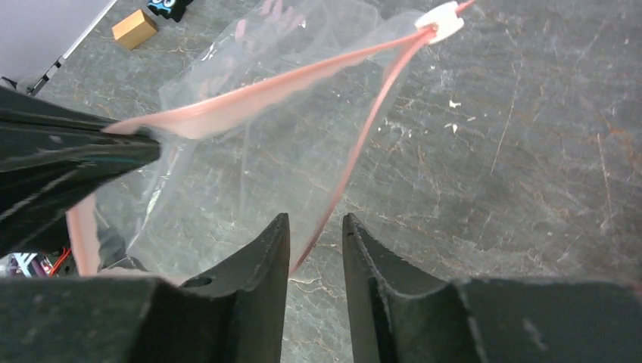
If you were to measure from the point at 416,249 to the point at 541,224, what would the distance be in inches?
4.17

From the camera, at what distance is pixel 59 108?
118mm

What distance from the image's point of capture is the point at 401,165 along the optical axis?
0.321 metres

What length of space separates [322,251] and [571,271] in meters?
0.210

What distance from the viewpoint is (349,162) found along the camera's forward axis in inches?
13.22

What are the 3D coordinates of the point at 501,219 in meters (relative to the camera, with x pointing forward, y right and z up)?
(0.286, 0.160, -0.033)

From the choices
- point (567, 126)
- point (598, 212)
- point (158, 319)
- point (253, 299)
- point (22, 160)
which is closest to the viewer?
point (158, 319)

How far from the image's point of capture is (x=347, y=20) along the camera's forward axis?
37.4 cm

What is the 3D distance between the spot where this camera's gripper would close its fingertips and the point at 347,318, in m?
0.189

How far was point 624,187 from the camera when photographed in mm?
267

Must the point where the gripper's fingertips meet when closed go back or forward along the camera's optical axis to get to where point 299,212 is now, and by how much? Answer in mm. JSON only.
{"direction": "forward", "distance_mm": 188}

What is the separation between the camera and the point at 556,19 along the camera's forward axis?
0.313 metres

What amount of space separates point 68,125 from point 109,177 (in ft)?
0.104

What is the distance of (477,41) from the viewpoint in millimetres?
329

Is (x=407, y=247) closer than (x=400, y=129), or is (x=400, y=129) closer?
(x=407, y=247)

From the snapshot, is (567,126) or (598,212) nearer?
(598,212)

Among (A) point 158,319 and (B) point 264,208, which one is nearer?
(A) point 158,319

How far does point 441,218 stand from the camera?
29.9 cm

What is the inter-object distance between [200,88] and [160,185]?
0.130m

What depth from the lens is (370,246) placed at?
0.102m

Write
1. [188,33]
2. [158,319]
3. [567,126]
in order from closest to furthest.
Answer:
[158,319] → [567,126] → [188,33]

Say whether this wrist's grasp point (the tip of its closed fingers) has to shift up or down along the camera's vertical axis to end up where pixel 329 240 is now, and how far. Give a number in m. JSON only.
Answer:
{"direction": "down", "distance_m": 0.040}

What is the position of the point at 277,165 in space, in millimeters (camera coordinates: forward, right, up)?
(357, -46, 19)

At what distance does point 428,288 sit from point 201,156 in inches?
14.18

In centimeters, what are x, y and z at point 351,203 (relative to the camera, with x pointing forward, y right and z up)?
(32.5, 3.2, -2.1)

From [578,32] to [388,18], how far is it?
181 mm

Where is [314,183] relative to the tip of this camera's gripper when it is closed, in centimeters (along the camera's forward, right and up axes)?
(19.1, -0.3, 1.6)
